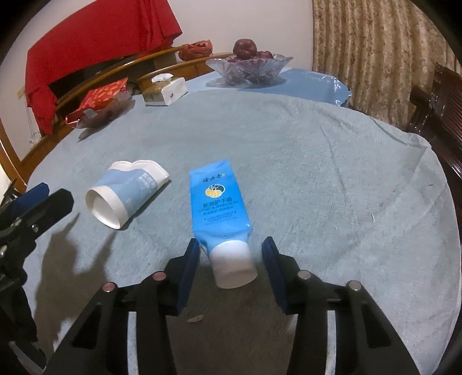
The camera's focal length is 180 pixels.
Query: Determine the physical width of the blue hand-cream tube. Answer in a sentence.
Result: My estimate is 4.3 centimetres.
Query: What is the distance between the camera and the blue hand-cream tube? Tell me briefly.
Result: Looks like 13.2 centimetres.
